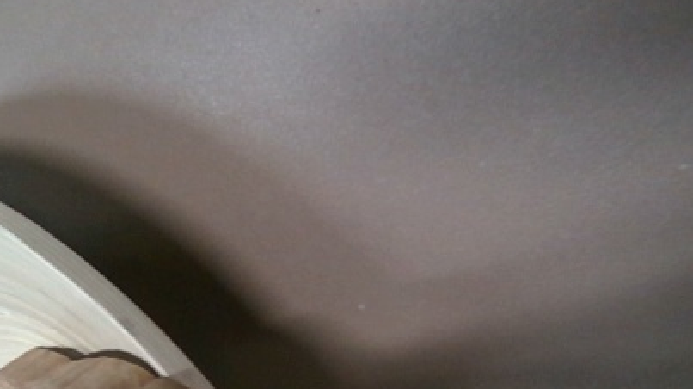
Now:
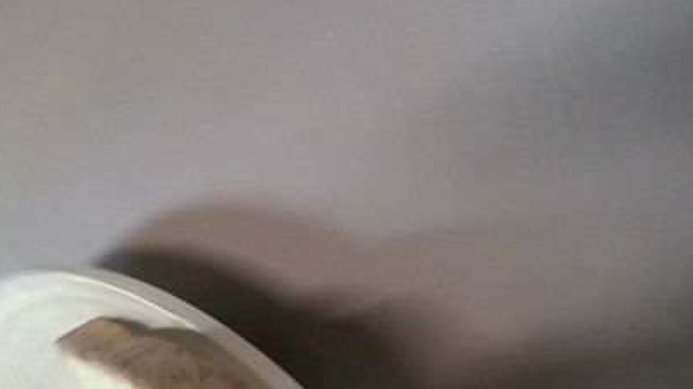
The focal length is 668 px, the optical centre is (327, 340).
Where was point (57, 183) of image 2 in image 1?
out of view
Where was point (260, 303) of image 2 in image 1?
[110, 208]
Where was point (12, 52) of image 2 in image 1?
out of view
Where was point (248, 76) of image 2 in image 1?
out of view
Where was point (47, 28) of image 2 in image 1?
out of view
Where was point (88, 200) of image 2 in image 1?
out of view
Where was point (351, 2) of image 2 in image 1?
out of view
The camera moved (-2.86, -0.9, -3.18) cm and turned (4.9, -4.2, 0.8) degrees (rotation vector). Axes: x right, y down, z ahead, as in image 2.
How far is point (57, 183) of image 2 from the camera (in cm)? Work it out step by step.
In image 1: out of view, so can't triangulate
Depth ~ 29.4 cm
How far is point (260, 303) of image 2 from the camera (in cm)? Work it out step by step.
In image 1: (110, 208)
Lens distortion: small
Corrected for the turn = (110, 208) rotated by (-4.9, 4.2, -0.8) degrees = (164, 271)
Disparity in x = 164 - 260 = -96 px
Pixels from centre = 164 - 327 = -163 px
Depth = (focal length * move right - pixels from centre * move ahead) / disparity = (668 * (-2.86) - (-163) * (-3.18)) / (-96) = (-1910.48 - 518.34) / (-96) = -2428.82 / (-96) = 25.3 cm
